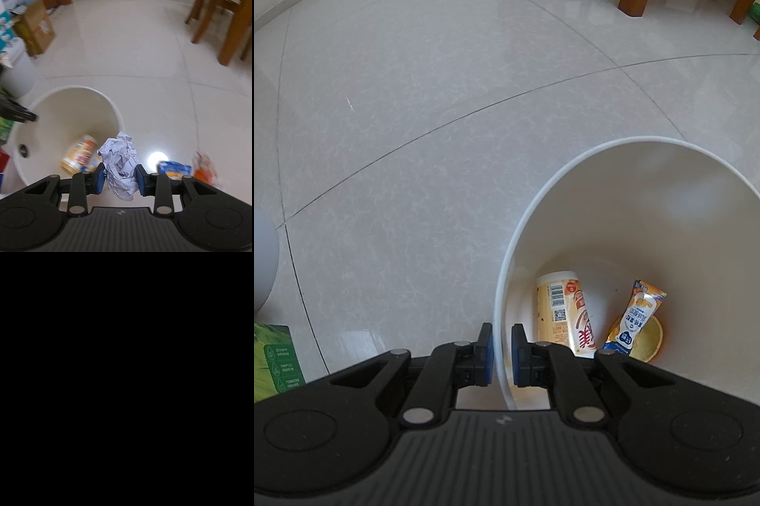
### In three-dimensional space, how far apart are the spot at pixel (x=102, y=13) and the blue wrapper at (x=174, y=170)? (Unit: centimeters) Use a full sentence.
A string stretched from the spot at pixel (x=102, y=13) to the blue wrapper at (x=174, y=170) would measure 124.9 centimetres.

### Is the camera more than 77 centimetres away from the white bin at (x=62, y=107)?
no

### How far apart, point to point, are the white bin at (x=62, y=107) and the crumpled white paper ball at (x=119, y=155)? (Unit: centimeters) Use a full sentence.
The distance from the white bin at (x=62, y=107) to the crumpled white paper ball at (x=119, y=155) is 26.0 centimetres.

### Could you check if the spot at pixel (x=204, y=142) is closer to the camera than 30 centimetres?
no

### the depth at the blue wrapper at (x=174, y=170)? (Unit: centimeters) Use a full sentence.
The distance from the camera to the blue wrapper at (x=174, y=170) comes out to 43.4 centimetres.

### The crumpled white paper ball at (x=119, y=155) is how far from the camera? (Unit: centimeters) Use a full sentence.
The crumpled white paper ball at (x=119, y=155) lies at roughly 13.8 centimetres from the camera.

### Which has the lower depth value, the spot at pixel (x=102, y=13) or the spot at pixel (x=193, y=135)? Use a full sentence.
Of the spot at pixel (x=193, y=135) and the spot at pixel (x=102, y=13), the one nearer the lens is the spot at pixel (x=193, y=135).

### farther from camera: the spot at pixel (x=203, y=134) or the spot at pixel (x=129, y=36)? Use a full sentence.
For the spot at pixel (x=203, y=134) versus the spot at pixel (x=129, y=36), the deeper object is the spot at pixel (x=129, y=36).

